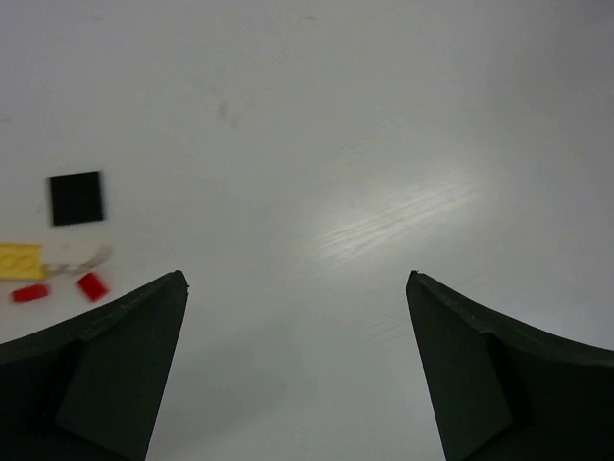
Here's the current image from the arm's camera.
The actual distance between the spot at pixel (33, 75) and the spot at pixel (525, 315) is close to 21.1 inches.
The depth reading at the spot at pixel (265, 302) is 14.2 inches.
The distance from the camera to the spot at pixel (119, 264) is 13.9 inches.
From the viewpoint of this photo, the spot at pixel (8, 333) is 13.3 inches away.
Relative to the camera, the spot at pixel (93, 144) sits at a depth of 14.3 inches.
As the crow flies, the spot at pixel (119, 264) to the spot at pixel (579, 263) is 18.2 inches.
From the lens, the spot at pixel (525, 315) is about 15.1 inches away.
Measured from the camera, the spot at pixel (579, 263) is 15.6 inches away.
